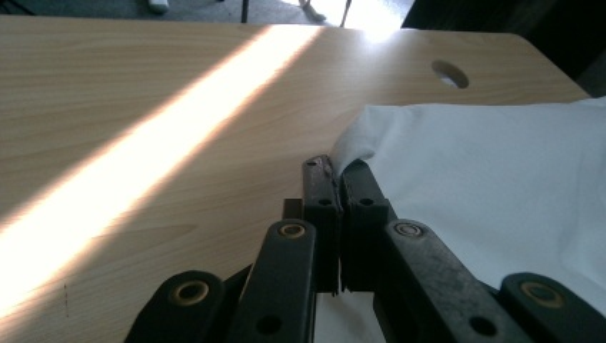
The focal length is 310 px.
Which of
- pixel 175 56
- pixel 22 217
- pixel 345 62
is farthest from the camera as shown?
pixel 345 62

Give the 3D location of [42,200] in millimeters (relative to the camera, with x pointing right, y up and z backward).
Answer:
(-137, -15, -162)

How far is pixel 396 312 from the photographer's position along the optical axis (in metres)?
0.068

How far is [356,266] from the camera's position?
8.1 centimetres

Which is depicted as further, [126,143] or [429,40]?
[429,40]

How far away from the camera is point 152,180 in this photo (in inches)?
7.28

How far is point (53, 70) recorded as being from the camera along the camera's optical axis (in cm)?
21.2

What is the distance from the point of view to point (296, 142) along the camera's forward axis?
23.4 cm

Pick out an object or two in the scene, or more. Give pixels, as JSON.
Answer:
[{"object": "cloth", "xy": [458, 177]}]

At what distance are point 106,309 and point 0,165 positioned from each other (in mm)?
102

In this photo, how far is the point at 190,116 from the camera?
22.1 centimetres

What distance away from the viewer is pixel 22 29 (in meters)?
0.225

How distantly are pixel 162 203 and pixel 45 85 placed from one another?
4.71 inches

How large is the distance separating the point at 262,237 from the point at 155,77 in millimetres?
149

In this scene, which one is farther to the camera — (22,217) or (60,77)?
(60,77)

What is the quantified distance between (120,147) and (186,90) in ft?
0.221

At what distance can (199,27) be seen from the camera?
282 mm

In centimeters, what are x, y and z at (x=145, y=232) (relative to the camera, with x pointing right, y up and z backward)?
(-8.6, -3.3, -16.7)
